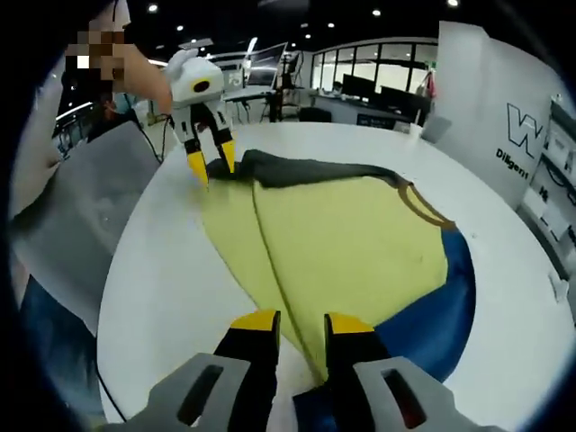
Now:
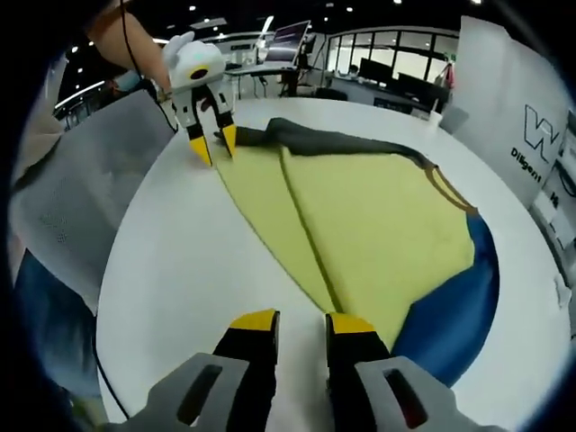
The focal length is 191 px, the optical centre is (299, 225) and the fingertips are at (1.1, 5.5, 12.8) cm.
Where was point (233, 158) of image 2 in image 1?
[210, 194]
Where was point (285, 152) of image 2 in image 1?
[257, 186]
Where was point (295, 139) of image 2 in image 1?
[267, 171]
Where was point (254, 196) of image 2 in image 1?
[227, 233]
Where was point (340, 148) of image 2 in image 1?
[312, 177]
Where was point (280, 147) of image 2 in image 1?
[252, 181]
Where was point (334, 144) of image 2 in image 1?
[306, 173]
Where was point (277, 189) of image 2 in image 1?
[248, 225]
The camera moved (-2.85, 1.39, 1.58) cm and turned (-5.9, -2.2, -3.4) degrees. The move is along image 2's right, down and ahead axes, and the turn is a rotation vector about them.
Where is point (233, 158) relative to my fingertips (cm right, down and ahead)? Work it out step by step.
Same point in image 1: (210, 194)
Lens distortion: too large to triangulate
Estimated depth ≈ 26.7 cm
Right of the camera ≈ -10.0 cm
Down from the camera ≈ -10.1 cm
From the fingertips = (right, down, depth) − fingertips = (-10.0, -10.1, 26.7) − (1.1, 5.5, 12.8) = (-11.1, -15.6, 13.9) cm
Is that point where the fingertips would close? no
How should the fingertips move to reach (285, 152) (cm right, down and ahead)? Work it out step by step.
Same point in image 1: (257, 186)
Lens distortion: small
With the camera's turn undone = (257, 186) rotated by (5.9, 2.2, 3.4) degrees = (267, 163)
Shift in x = 267 − 285 = -18 px
Pixels from centre = 267 − 299 = -32 px
Depth = (focal length × move right − pixels from centre × move ahead) / shift = (191 × (-2.85) − (-32) × 1.58) / (-18) = (-544.35 − (-50.56)) / (-18) = -493.79 / (-18) = 27.4 cm
Right of the camera ≈ -2.0 cm
Down from the camera ≈ -11.0 cm
From the fingertips = (right, down, depth) − fingertips = (-2.0, -11.0, 27.4) − (1.1, 5.5, 12.8) = (-3.1, -16.5, 14.6) cm
Is that point where the fingertips would close? no
